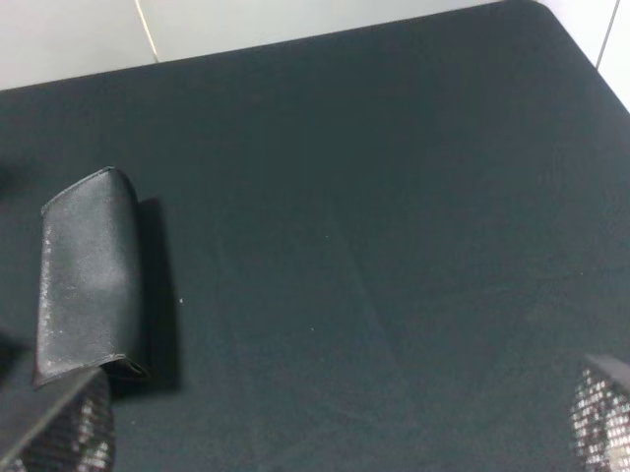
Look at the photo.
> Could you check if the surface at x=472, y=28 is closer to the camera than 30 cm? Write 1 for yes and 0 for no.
0
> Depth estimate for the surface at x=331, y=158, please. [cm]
54.8 cm.
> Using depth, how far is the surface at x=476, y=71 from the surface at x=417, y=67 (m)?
0.059 m.
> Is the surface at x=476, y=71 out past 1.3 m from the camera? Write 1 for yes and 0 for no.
0
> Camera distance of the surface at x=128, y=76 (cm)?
66.1 cm.
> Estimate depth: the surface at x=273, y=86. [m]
0.627 m.
